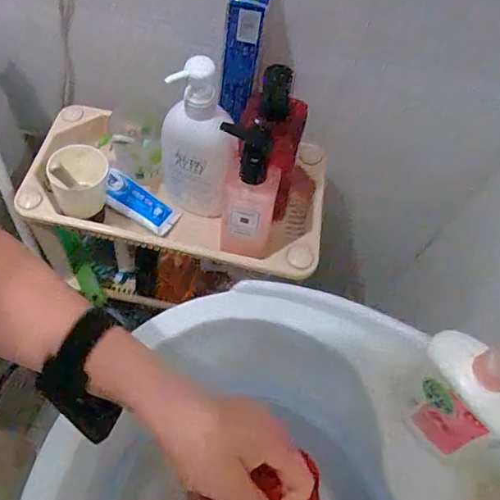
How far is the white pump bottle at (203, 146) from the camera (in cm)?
56.9
